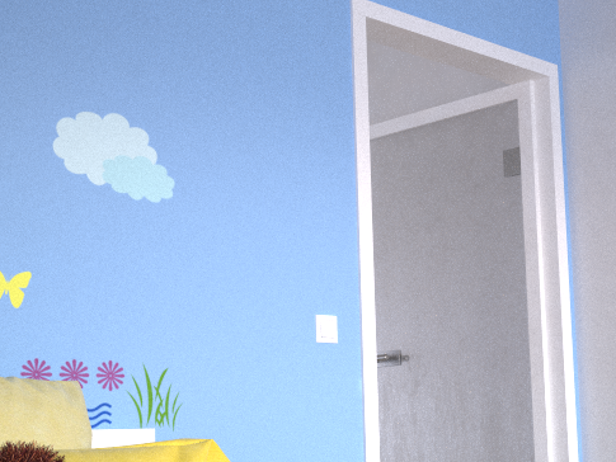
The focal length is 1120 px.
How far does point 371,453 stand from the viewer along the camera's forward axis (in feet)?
10.7

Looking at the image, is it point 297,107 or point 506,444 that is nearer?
point 297,107

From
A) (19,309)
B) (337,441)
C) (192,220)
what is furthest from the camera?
(337,441)

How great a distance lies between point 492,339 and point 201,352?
5.08 ft

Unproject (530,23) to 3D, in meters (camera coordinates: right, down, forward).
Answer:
(0.81, -0.76, 4.12)

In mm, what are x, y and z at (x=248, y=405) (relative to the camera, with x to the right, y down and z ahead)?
(-161, 471, 3027)

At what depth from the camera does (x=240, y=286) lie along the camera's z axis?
121 inches

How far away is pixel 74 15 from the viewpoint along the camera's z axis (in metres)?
2.88

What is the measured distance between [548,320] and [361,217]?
1005 mm

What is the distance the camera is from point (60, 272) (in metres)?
2.74

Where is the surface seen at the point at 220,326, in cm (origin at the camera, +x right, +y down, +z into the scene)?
(-23, 26, 301)

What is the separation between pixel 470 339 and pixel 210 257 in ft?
5.03

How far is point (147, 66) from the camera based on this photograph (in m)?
3.00

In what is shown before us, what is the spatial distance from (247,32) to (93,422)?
1.19m

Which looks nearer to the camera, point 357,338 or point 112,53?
point 112,53

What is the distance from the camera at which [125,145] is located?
9.56 feet

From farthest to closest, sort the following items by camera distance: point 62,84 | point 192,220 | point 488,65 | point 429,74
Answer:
1. point 429,74
2. point 488,65
3. point 192,220
4. point 62,84

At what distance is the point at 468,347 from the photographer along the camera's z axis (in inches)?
167

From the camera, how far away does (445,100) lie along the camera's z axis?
466 centimetres

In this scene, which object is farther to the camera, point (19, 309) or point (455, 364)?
point (455, 364)

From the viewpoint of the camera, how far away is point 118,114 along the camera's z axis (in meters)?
2.92

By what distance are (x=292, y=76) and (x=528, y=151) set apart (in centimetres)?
119

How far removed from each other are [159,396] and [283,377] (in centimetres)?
41
